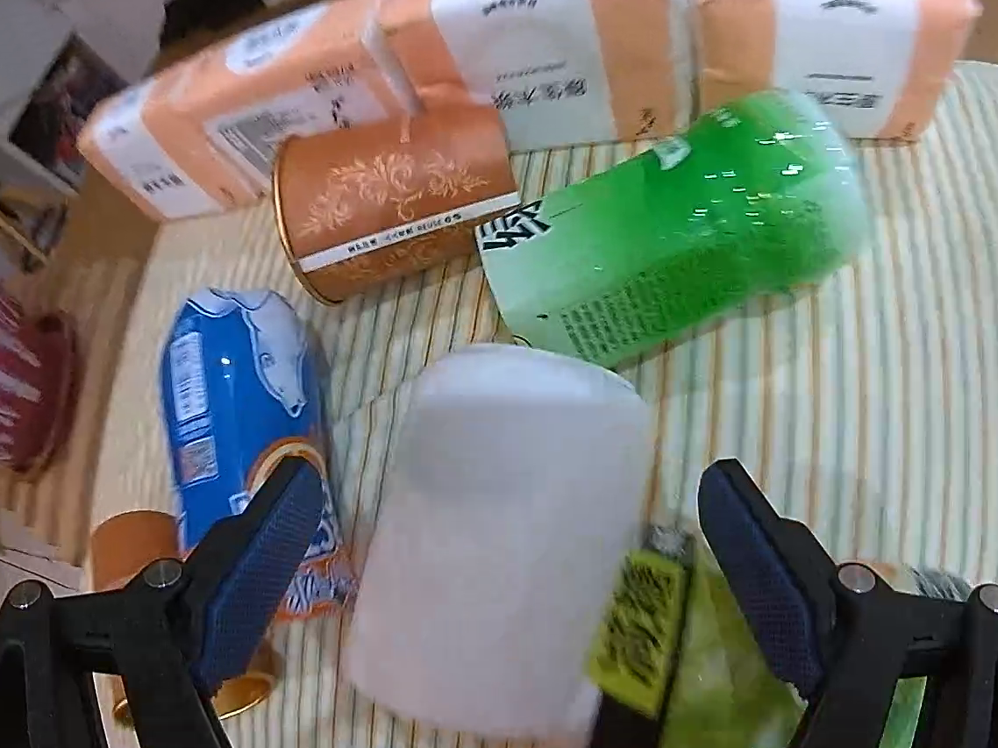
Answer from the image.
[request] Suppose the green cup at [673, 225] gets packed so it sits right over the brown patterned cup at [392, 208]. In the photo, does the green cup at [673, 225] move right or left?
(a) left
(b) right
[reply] (a) left
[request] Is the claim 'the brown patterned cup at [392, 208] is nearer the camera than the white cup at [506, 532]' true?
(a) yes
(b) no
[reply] (b) no
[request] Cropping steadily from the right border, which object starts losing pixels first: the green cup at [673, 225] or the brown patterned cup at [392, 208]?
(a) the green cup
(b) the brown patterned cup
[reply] (a) the green cup
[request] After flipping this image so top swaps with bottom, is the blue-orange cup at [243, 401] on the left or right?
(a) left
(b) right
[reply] (a) left
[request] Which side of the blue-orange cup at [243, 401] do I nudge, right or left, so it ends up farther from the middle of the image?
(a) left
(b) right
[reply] (b) right
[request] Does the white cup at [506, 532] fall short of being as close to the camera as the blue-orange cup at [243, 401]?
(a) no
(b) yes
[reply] (a) no
